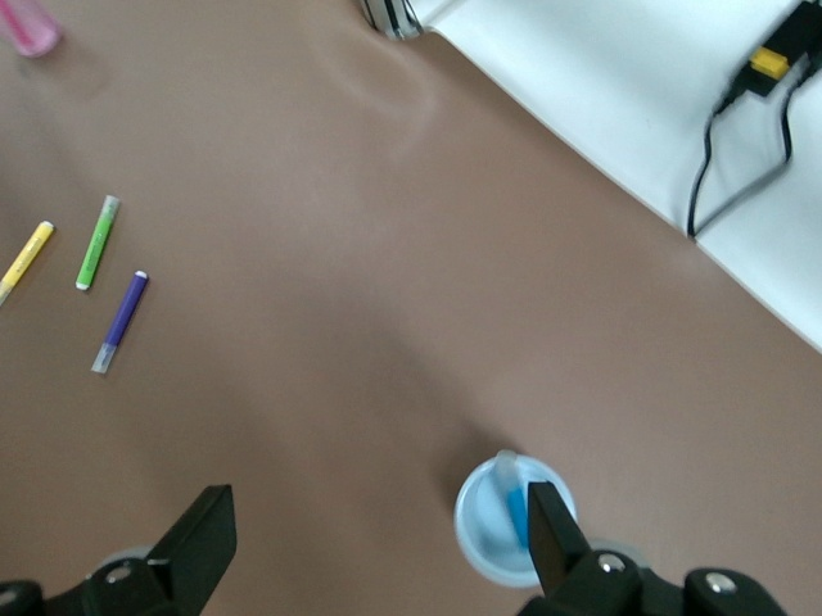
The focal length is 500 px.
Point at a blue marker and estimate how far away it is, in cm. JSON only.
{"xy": [130, 302], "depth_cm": 61.1}
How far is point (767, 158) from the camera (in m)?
0.508
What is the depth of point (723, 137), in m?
0.525
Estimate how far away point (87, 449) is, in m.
0.577
